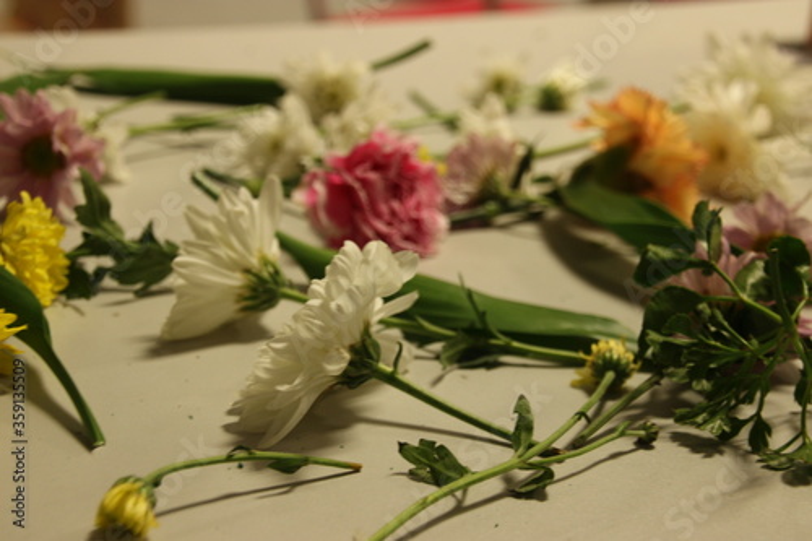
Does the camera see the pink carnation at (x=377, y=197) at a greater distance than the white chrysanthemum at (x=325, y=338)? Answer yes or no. yes
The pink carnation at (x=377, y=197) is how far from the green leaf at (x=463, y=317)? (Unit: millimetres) about 93 mm
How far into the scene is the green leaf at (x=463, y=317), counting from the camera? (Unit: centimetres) about 55.0 cm
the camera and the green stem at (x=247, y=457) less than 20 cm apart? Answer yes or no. no
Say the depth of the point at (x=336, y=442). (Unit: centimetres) about 49.3 cm
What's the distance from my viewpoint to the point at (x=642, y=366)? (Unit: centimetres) about 53.3 cm
